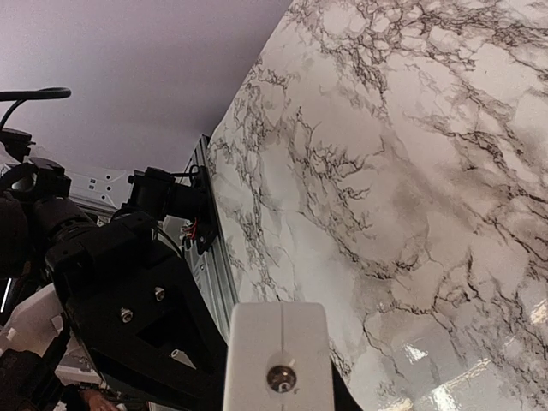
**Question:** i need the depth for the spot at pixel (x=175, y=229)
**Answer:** 0.664 metres from the camera.

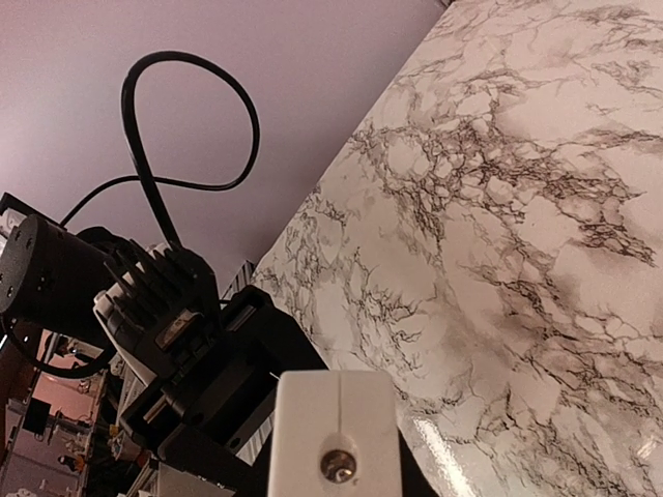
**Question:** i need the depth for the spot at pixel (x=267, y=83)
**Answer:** 0.610 metres from the camera.

